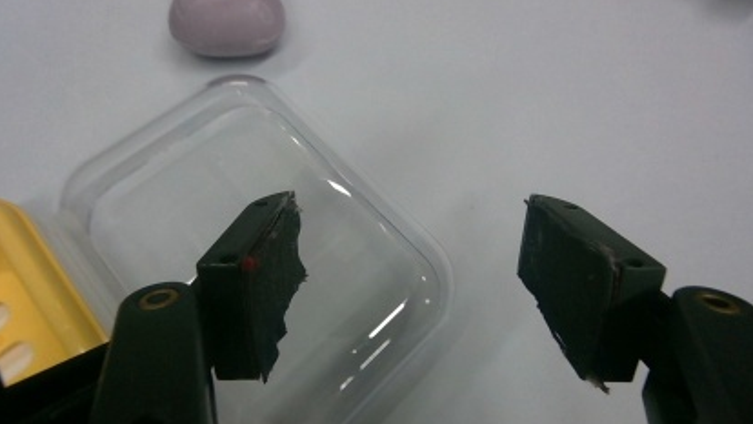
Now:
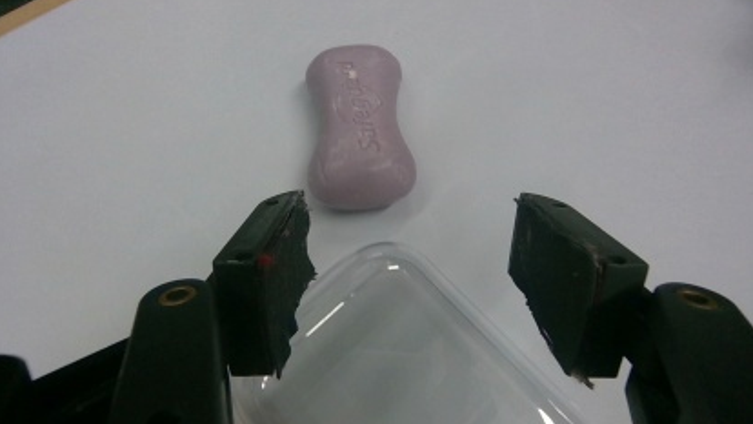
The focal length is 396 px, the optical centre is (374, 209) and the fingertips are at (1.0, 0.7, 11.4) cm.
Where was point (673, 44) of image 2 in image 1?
out of view
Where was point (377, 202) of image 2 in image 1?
[242, 47]
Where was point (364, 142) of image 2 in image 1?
out of view
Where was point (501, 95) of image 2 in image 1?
out of view
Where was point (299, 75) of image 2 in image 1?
out of view
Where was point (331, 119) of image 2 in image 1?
out of view
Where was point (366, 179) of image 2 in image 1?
[229, 18]
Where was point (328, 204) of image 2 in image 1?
[188, 45]
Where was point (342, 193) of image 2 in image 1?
[201, 30]
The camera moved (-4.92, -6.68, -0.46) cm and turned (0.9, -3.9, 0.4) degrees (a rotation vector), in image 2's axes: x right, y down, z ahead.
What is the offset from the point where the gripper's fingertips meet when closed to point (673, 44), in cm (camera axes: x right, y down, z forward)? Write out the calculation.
In image 1: out of view, so can't triangulate
Depth ≈ 24.0 cm
Right of the camera ≈ 18.3 cm
Down from the camera ≈ -10.1 cm
Offset = (right, down, depth) - fingertips = (18.3, -10.1, 24.0) - (1.0, 0.7, 11.4) = (17.3, -10.8, 12.6) cm
Is that point where the fingertips would close? no
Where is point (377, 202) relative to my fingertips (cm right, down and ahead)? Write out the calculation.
In image 1: (242, 47)
Lens distortion: small
With the camera's turn undone = (242, 47) rotated by (-0.9, 3.9, -0.4) degrees = (271, 58)
Disparity in y = 58 - 202 = -144 px
Pixels from centre = 58 - 209 = -151 px
Depth = (focal length · move down - pixels from centre · move ahead) / disparity = (396 · (-6.68) - (-151) · (-0.46)) / (-144) = (-2645.28 - 69.46) / (-144) = -2714.74 / (-144) = 18.9 cm
Right of the camera = (x - centre x) · depth / focal length = (377 - 374) · 18.9 / 396 = 0.1 cm
Down from the camera = (y - centre y) · depth / focal length = (202 - 209) · 18.9 / 396 = -0.3 cm
Offset = (right, down, depth) - fingertips = (0.1, -0.3, 18.9) - (1.0, 0.7, 11.4) = (-0.9, -1.0, 7.5) cm
Is that point where the fingertips would close? no
